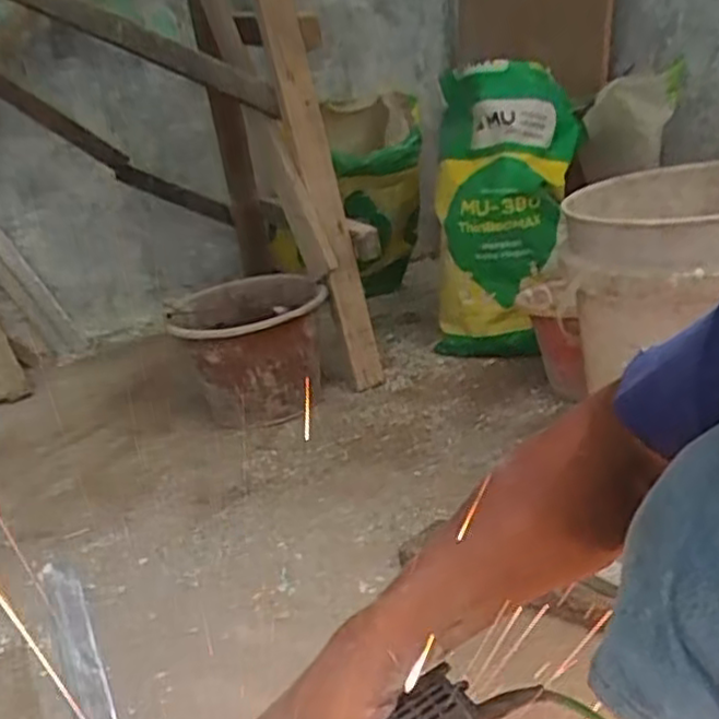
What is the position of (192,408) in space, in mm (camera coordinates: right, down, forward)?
(-295, 86, 1345)

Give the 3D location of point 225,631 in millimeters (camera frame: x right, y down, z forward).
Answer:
(-144, 292, 818)

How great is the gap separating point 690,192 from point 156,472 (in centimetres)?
86.1

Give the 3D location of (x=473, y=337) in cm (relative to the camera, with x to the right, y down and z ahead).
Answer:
(21.1, -4.1, 140.6)

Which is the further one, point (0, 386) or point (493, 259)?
point (0, 386)

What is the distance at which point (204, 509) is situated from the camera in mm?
1079

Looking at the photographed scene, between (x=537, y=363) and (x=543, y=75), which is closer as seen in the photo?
(x=543, y=75)

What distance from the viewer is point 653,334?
80.4 cm

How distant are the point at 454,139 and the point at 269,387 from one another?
537 mm

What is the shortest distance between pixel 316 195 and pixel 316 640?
68.0cm

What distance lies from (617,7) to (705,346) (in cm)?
129.2

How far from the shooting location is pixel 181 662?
2.563ft

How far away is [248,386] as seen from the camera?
1.233 m

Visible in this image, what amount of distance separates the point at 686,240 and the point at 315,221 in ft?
1.993

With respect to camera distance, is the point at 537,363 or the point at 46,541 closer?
the point at 46,541

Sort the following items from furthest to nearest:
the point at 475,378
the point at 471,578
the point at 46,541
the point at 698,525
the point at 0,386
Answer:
the point at 0,386, the point at 475,378, the point at 46,541, the point at 471,578, the point at 698,525

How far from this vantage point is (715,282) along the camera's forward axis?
0.734 m

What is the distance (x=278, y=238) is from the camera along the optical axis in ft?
5.210

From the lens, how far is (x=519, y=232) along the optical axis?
130.4 centimetres

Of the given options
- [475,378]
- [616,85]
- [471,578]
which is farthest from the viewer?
[475,378]

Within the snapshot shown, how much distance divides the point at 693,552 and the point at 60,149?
1.464m

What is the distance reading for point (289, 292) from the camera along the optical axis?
1.323 meters

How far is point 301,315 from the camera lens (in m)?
1.196
